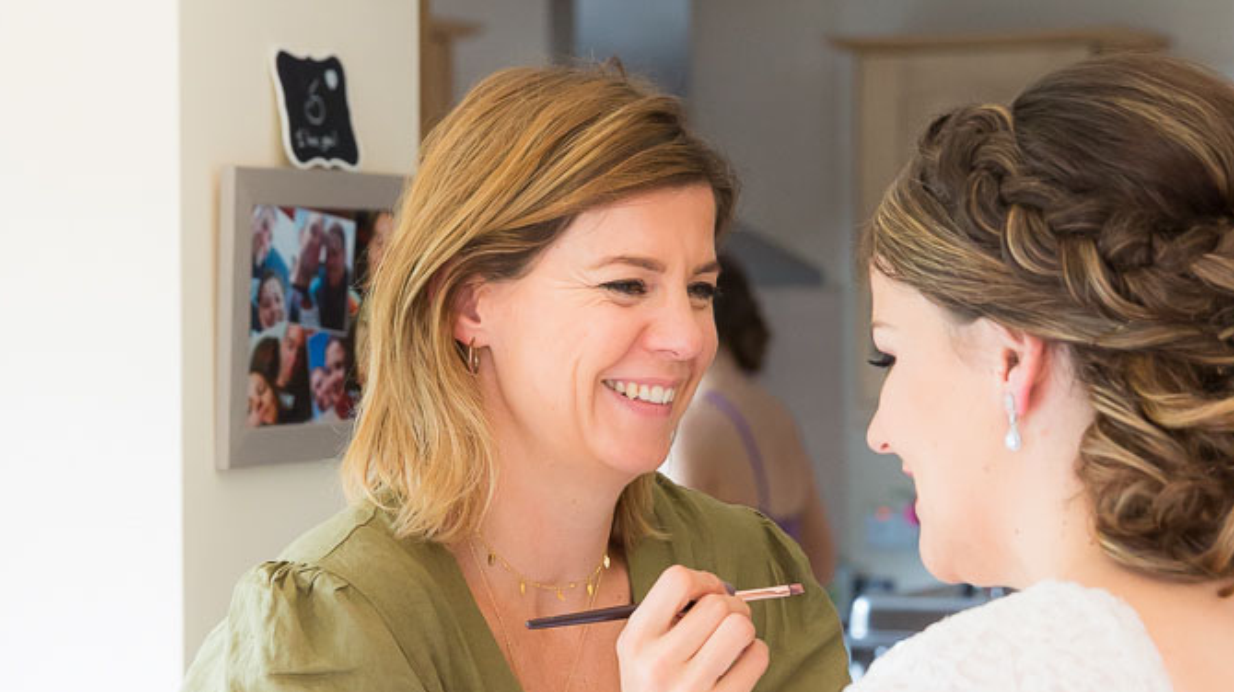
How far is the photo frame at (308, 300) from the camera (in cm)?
210.5
